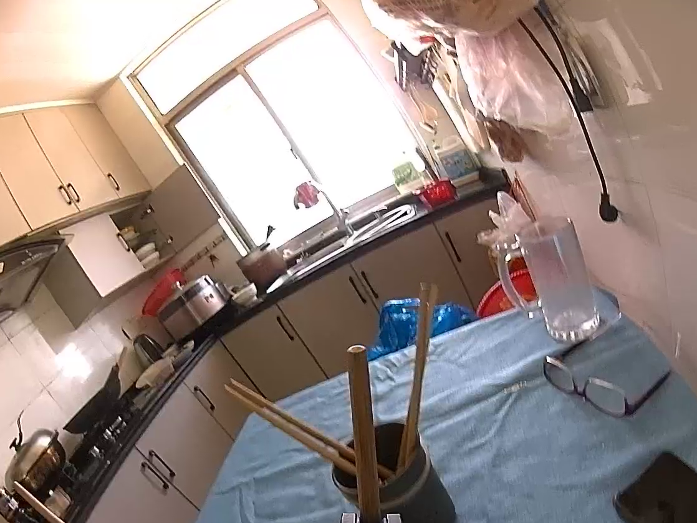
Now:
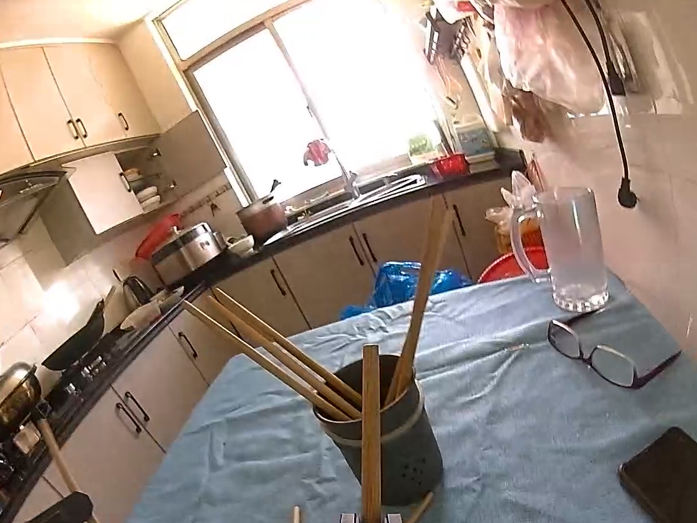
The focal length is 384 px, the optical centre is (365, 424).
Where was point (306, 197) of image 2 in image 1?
[302, 239]
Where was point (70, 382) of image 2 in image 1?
[94, 445]
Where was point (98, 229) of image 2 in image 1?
[102, 292]
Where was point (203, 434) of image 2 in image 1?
[233, 493]
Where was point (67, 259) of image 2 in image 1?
[75, 323]
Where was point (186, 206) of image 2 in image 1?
[185, 260]
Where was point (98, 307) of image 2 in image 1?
[114, 370]
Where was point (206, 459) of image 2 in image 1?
[238, 518]
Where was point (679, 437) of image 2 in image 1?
[669, 461]
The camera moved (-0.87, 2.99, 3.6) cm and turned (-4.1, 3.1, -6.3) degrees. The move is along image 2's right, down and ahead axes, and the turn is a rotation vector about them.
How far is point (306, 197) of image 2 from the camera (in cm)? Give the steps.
In image 1: (302, 239)
Lens distortion: too large to triangulate
Depth by eye ≈ 181.7 cm
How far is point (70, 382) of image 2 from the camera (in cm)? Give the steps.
In image 1: (94, 445)
Lens distortion: too large to triangulate
Depth by eye ≈ 104.8 cm
